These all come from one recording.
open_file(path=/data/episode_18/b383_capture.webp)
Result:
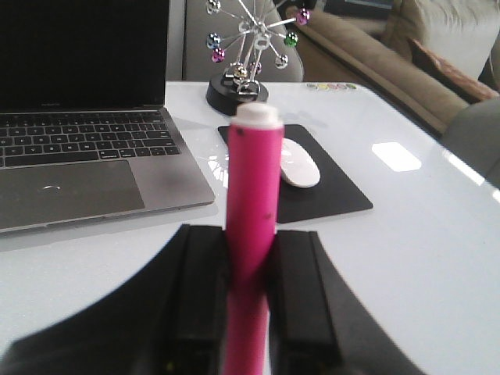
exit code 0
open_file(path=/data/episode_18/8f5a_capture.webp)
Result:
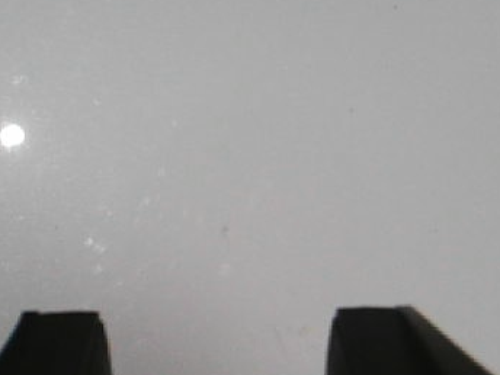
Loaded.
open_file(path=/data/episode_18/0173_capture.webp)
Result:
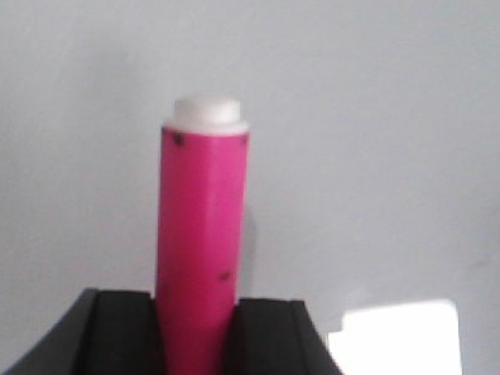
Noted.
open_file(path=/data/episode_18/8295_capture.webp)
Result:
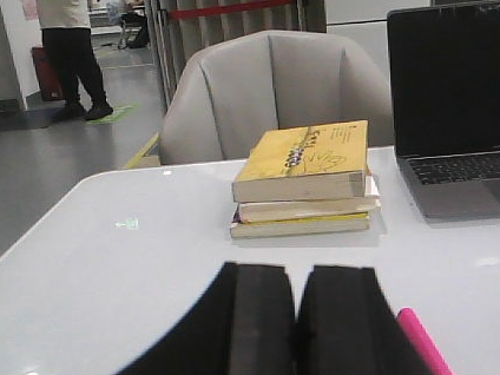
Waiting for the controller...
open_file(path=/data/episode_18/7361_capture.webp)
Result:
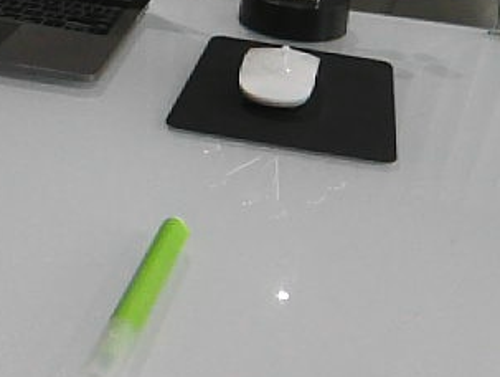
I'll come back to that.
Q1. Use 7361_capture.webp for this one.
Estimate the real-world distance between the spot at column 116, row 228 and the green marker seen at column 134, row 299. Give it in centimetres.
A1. Best guess: 7.7 centimeters.

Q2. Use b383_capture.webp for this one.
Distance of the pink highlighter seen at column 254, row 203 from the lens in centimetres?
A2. It's about 9.9 centimeters away.

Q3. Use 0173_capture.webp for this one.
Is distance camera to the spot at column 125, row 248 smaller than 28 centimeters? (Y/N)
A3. Y

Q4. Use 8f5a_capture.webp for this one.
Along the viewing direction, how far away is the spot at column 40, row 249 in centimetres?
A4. Around 34.5 centimeters.

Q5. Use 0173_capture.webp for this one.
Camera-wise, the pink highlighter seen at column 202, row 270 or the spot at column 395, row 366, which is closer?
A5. The pink highlighter seen at column 202, row 270, it seems.

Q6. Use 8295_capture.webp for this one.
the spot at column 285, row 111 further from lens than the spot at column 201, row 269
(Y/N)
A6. Y

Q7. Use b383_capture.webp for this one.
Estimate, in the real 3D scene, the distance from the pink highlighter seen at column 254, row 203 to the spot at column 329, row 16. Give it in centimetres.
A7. Roughly 163.8 centimeters.

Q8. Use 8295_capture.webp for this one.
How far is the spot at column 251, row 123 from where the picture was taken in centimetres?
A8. The depth is 116.9 centimeters.

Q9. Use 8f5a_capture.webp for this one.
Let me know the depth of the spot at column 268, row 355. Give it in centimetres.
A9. 33.5 centimeters.

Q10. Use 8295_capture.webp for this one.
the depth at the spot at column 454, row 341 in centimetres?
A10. Close to 42.3 centimeters.

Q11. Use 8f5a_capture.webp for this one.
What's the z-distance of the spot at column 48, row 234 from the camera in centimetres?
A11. Depth: 34.9 centimeters.

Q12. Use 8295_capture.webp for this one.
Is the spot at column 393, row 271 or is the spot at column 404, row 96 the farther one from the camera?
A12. The spot at column 404, row 96.

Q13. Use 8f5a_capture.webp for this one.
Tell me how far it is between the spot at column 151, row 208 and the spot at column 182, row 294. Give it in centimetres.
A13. About 4.8 centimeters.

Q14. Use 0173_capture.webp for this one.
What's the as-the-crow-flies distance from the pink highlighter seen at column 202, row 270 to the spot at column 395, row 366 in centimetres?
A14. It's about 9.1 centimeters.

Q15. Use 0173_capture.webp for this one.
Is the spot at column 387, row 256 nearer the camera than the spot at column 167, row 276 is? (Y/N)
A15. N

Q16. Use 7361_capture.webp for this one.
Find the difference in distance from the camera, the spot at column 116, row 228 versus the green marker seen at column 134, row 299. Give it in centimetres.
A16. About 6.8 centimeters further away.

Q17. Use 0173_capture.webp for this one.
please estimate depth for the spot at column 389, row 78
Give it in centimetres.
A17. 16.5 centimeters or so.

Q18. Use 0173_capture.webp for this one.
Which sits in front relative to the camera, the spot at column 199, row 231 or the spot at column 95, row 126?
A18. The spot at column 199, row 231, I think.

